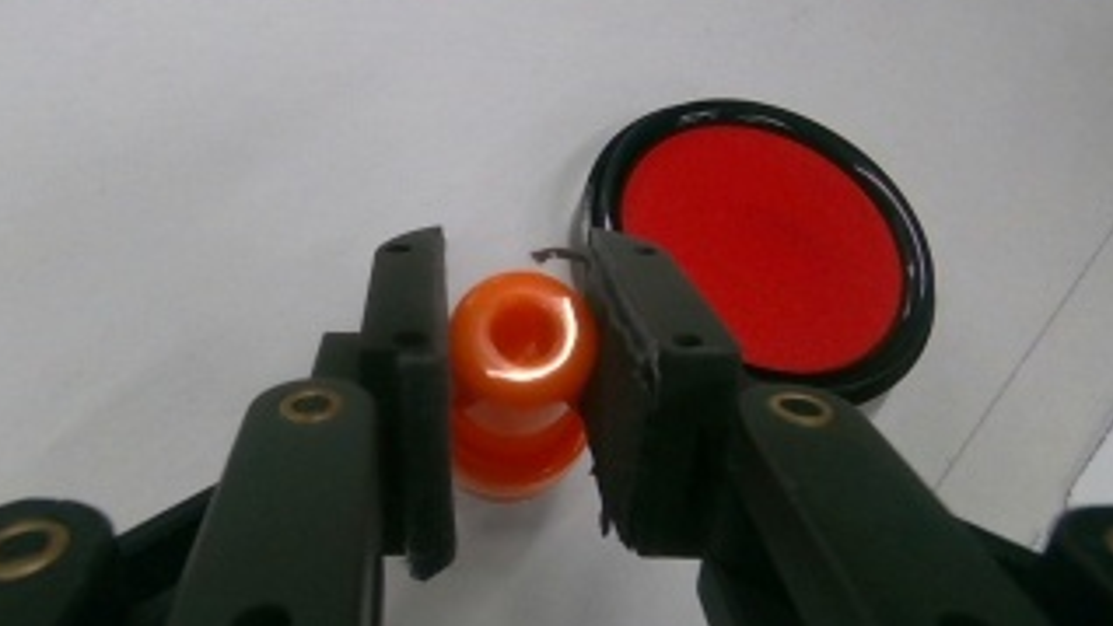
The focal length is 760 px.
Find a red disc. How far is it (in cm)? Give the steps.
Pixel: (768, 225)
Endpoints: (676, 136), (870, 347)
Span in the image = √((870 - 676)² + (347 - 136)²) = 287 px
Real span ≈ 5.3 cm
Depth = focal length · real span / span in the image = 760 · 5.3 / 287 = 14.0 cm
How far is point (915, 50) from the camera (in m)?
0.187
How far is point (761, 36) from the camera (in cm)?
18.1
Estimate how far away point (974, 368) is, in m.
0.149
